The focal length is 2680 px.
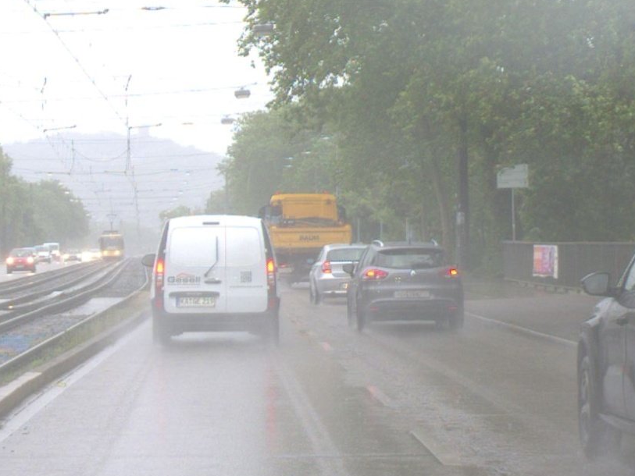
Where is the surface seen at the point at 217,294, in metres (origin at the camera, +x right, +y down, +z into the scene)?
(-1.33, 0.75, 35.42)

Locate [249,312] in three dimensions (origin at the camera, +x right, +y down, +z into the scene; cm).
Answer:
(-90, 98, 3548)

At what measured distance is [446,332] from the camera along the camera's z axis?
138 feet

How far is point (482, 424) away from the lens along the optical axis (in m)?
21.0

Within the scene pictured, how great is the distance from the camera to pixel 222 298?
35.4 m

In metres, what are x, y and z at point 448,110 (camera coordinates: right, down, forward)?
(3.93, -3.79, 80.12)

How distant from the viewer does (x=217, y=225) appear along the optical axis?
35540 millimetres

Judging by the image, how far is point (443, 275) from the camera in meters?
42.2

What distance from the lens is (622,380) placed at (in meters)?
16.9

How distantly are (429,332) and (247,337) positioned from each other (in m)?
7.11

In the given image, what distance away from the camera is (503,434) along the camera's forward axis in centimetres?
1992

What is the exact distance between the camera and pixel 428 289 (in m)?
42.1

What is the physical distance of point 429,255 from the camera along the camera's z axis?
4255 centimetres
